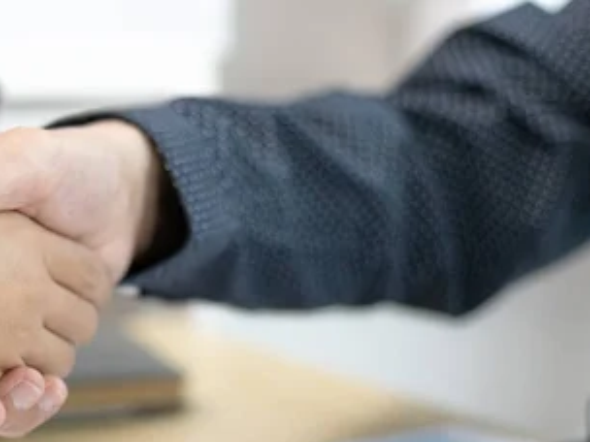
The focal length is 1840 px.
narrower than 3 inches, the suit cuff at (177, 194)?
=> No
